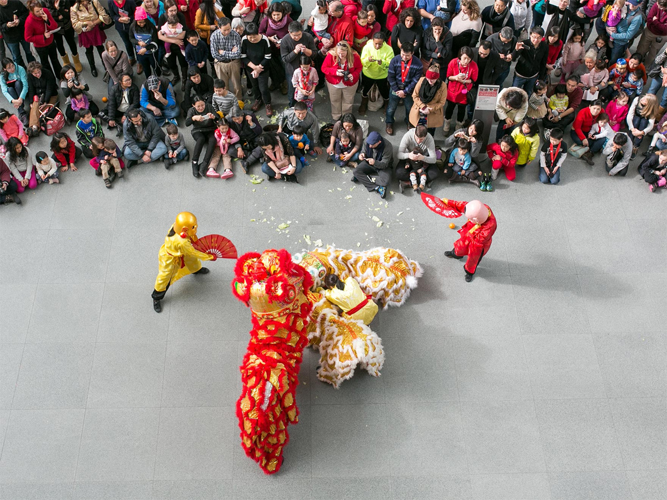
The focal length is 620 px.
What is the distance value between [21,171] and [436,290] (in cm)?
505

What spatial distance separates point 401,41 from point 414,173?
5.85 feet

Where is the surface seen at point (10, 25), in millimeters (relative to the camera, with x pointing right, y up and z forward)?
(-4202, 2920, 8109)

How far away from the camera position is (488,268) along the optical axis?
22.2ft

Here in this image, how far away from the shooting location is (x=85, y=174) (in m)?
7.68

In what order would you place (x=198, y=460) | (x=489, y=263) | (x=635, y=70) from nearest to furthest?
(x=198, y=460)
(x=489, y=263)
(x=635, y=70)

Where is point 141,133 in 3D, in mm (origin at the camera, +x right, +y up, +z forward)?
(-2365, 1434, 7668)

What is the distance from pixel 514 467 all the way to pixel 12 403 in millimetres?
4639

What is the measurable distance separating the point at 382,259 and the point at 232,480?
2527 millimetres

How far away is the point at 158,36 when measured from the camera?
8.19 meters

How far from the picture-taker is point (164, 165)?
25.6ft

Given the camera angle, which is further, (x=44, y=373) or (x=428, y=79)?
(x=428, y=79)

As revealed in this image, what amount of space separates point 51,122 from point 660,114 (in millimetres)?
7822

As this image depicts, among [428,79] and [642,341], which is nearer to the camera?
[642,341]

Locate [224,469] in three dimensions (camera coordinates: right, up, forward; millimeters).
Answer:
(-959, -1930, 5469)

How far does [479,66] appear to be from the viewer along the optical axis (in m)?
7.89

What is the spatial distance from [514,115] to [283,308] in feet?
14.0

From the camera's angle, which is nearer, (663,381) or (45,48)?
(663,381)

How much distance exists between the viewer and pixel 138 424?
18.7 feet

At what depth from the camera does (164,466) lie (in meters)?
5.49

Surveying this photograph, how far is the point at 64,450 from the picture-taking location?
18.3 ft

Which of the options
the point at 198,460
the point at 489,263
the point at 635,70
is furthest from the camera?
the point at 635,70

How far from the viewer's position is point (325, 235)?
704cm
